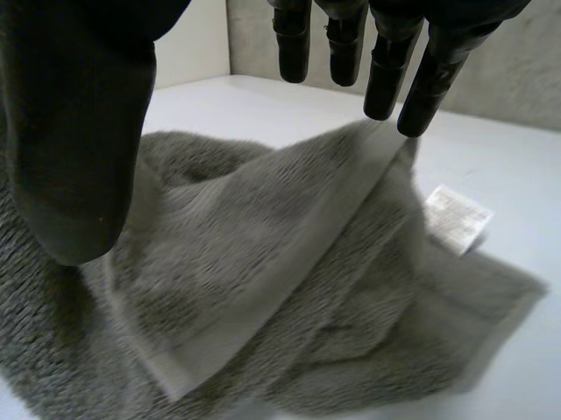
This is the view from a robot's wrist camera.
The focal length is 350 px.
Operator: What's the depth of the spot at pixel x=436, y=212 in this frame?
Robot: 13.9 in
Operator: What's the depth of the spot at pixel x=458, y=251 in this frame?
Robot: 12.0 in
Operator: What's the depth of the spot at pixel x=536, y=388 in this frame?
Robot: 8.3 in
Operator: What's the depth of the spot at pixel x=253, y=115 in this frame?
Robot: 24.4 in
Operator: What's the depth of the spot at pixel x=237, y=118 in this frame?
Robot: 23.8 in
